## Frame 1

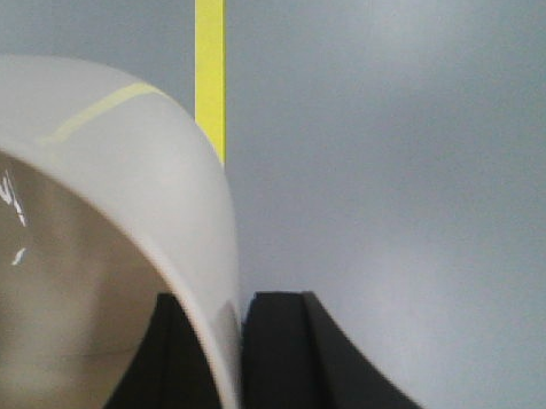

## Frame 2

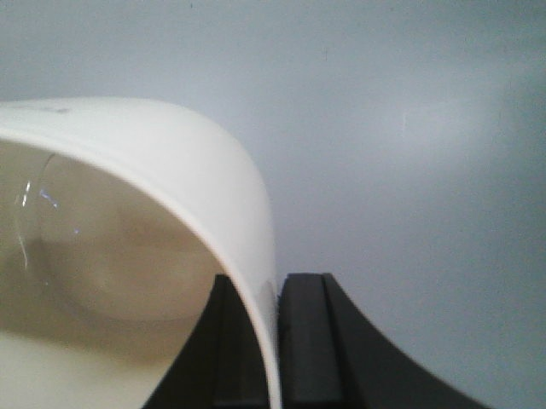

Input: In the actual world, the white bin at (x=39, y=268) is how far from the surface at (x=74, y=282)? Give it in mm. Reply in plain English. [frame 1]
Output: Straight line: 12 mm.
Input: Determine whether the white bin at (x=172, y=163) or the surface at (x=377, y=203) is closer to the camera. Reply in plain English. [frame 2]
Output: Going with the white bin at (x=172, y=163).
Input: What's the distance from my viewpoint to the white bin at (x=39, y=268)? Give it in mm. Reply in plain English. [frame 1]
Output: The camera is 174 mm from the white bin at (x=39, y=268).
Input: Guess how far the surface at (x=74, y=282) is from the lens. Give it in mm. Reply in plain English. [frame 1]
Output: About 173 mm from the camera.
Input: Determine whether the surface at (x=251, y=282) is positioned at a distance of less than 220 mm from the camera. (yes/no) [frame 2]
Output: yes
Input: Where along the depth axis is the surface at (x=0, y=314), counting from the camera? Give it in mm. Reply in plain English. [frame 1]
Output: It's 178 mm away.
